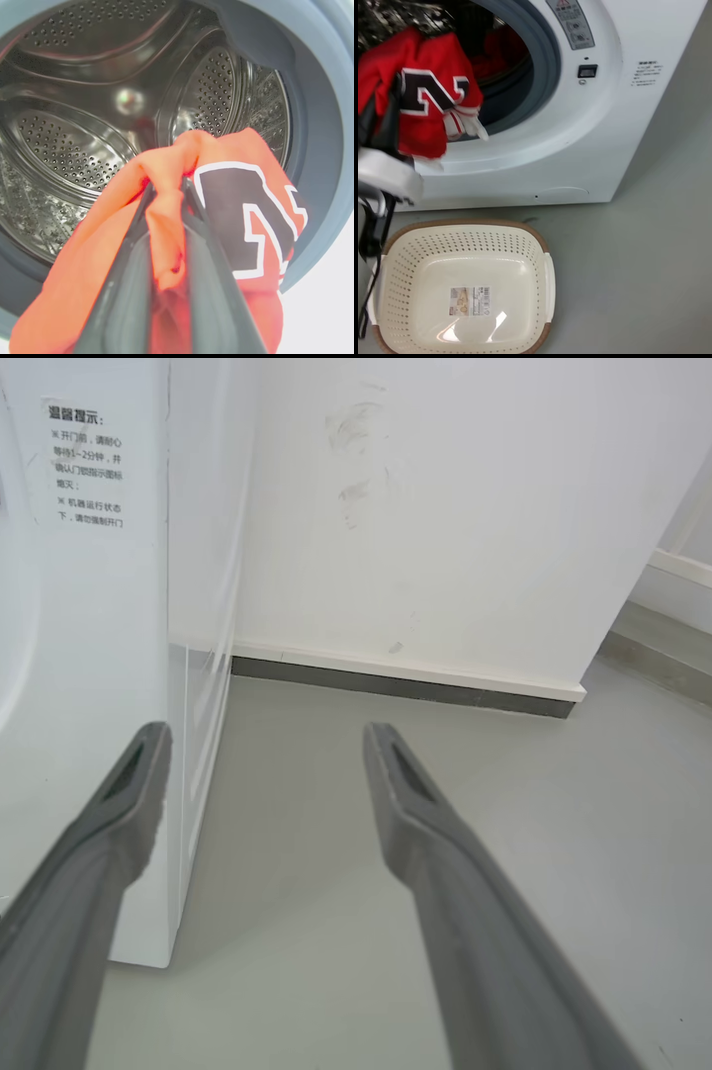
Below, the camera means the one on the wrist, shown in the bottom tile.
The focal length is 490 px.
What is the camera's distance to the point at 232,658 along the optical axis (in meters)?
0.94

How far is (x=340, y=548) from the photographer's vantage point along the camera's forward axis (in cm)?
83.4

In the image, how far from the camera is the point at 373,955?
1.879 ft

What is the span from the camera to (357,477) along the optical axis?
0.77 meters

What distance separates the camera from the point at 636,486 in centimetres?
82.2

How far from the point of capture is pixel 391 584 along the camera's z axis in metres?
0.88

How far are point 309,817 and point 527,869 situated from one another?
1.007 ft

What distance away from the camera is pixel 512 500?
81.5 cm

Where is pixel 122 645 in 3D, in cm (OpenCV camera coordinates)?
(-12.5, -3.7, 24.5)

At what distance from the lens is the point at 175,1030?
45.5 cm

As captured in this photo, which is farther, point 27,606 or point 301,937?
point 301,937

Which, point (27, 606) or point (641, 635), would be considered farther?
point (641, 635)

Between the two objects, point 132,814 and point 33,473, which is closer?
point 132,814

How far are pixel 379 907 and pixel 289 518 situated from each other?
60.4cm

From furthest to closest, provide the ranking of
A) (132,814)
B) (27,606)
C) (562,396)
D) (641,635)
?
(641,635), (562,396), (27,606), (132,814)

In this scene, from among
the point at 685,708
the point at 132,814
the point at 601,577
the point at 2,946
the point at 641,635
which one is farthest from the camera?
the point at 641,635

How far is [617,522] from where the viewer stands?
0.85 metres

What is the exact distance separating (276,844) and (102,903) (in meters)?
0.62

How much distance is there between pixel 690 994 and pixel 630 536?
0.66 m

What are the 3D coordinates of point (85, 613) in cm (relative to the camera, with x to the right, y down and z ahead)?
(-13.9, -5.2, 23.2)

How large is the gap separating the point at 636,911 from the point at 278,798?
499 millimetres

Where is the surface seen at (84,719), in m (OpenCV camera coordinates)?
(-0.163, 0.004, 0.272)

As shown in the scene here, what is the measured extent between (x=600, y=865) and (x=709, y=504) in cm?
105.7
